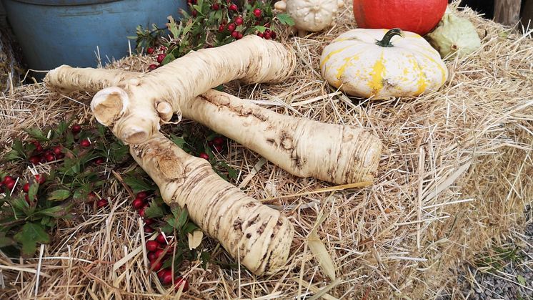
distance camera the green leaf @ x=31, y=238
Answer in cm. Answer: 57.6 cm
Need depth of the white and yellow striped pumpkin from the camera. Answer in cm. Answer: 73.9 cm
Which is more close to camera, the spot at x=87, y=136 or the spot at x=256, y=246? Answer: the spot at x=256, y=246
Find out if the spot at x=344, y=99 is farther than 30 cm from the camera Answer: yes
